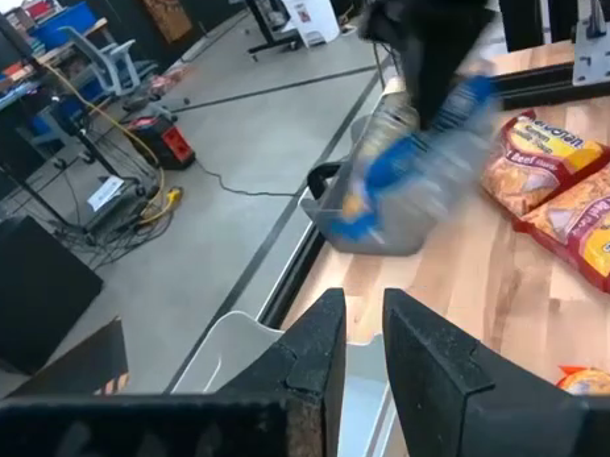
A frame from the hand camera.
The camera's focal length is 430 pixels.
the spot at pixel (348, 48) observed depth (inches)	143
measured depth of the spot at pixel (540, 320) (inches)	14
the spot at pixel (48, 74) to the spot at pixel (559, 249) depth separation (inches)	93
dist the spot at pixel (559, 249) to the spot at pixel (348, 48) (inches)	143
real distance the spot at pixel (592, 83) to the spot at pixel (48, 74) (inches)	121
